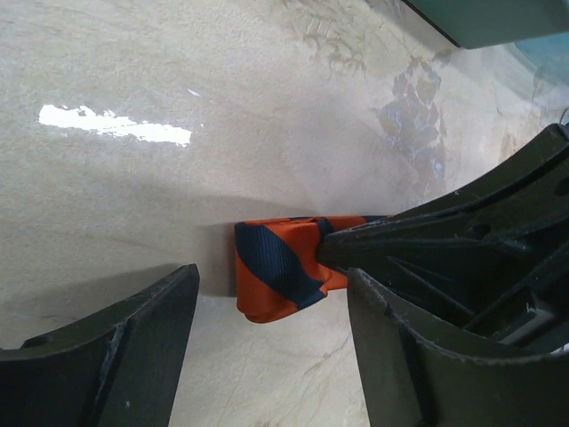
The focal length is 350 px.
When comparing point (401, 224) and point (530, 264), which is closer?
point (530, 264)

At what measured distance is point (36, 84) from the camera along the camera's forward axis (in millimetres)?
114

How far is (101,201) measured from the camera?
13.0cm

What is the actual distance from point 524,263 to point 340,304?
11.8cm

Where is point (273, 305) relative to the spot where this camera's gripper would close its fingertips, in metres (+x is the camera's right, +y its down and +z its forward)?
(0.000, 0.017, 0.014)

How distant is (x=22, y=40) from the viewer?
11.1 centimetres

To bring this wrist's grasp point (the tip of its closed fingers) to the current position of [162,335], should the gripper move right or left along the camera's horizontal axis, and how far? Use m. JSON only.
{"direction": "left", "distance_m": 0.031}

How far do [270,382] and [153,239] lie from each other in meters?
0.110

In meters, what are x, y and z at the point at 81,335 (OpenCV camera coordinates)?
(-0.046, 0.026, 0.075)

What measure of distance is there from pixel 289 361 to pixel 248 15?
18.7 centimetres

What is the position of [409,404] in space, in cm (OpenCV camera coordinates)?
(2.5, 4.0, 7.3)

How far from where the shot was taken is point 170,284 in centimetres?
11.6

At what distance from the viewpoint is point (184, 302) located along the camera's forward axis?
5.01 inches

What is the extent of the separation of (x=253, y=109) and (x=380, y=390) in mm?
133

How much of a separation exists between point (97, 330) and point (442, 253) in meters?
0.137

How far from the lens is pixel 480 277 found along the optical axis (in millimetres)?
158

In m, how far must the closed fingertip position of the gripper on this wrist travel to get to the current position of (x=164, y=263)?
0.046

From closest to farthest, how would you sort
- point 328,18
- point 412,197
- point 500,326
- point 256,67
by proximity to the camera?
point 500,326 → point 256,67 → point 328,18 → point 412,197

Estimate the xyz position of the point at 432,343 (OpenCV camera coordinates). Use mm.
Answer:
(29, 26, 69)

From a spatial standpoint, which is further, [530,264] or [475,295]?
[475,295]

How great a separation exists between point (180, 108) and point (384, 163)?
150mm

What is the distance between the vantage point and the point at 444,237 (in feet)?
0.487

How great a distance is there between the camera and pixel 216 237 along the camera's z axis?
164mm

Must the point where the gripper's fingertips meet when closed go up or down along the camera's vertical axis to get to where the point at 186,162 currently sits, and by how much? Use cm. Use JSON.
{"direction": "up", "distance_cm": 4.8}

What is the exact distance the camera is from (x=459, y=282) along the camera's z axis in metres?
0.164

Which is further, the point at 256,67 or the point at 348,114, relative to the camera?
the point at 348,114

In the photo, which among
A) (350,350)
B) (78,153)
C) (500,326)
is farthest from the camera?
(350,350)
